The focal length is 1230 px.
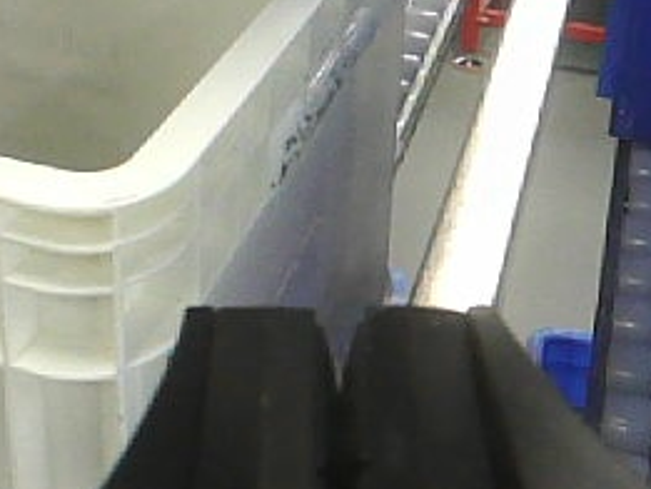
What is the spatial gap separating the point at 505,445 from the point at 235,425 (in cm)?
2.1

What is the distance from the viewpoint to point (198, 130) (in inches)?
11.85

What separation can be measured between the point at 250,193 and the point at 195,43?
23.4 cm

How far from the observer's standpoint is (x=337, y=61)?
0.42m

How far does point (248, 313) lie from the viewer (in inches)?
4.58

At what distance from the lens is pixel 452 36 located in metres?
0.95

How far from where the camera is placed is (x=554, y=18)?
83.2 cm

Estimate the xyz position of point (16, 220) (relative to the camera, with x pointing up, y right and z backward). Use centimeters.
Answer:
(0.6, -7.0, -28.2)

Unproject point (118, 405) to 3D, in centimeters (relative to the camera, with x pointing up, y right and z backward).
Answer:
(-3.9, -5.1, -31.2)

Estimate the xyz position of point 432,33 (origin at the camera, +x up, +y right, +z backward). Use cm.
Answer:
(15.3, 7.9, -88.8)

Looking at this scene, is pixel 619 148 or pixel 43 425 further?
pixel 619 148

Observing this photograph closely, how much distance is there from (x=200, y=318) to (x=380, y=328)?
17 mm

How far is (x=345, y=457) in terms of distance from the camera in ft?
0.32

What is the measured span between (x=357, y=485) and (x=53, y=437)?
24.3cm

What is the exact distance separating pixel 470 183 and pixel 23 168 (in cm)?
40.2

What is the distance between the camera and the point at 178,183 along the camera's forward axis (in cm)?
28.5

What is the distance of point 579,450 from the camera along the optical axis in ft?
0.31

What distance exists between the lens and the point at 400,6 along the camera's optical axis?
495 mm

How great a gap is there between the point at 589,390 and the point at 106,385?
32.5 cm
